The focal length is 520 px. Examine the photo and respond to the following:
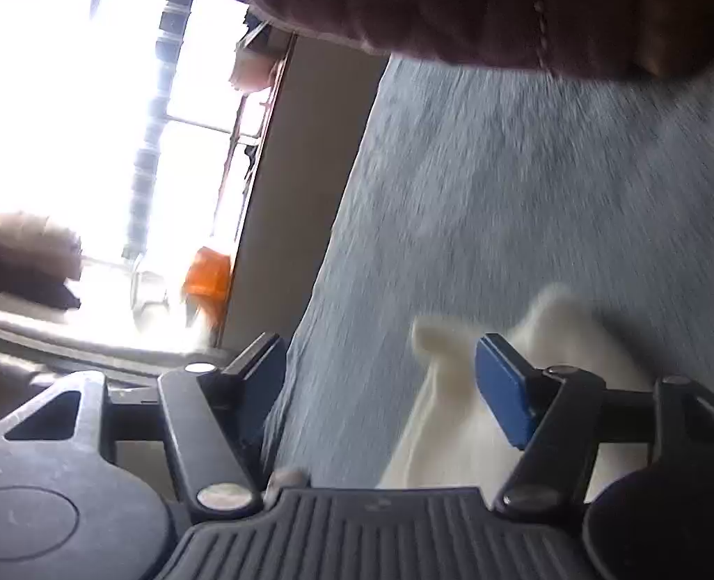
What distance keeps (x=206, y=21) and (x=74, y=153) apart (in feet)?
2.881

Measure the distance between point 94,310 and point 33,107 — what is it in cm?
96.2

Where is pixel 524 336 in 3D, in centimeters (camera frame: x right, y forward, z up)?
(7.3, 21.9, -2.1)

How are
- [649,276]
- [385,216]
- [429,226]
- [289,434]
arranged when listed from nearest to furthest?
[649,276]
[429,226]
[385,216]
[289,434]

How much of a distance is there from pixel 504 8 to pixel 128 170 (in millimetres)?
2259

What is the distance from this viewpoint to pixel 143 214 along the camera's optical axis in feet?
7.346

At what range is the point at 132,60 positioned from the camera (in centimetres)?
186.0

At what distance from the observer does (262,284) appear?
1.645 m

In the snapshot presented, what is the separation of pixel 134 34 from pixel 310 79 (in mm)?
1060

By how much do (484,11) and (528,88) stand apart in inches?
3.17

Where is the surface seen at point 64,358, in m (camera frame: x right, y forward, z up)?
(-1.065, 1.678, -0.270)

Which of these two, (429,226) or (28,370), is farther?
(28,370)

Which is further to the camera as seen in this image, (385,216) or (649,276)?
(385,216)

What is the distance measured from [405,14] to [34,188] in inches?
97.86

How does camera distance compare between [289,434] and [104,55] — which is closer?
[289,434]

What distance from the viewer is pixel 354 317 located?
52.1cm

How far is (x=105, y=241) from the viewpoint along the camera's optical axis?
231.1 centimetres

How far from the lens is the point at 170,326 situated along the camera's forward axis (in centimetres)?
200.7

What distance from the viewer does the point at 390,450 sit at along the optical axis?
362 millimetres

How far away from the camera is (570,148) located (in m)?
0.218

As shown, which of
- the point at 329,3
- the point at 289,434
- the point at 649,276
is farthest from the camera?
the point at 289,434

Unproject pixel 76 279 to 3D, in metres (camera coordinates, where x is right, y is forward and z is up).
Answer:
(-1.194, 1.989, 0.021)

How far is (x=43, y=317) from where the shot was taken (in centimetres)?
182.8
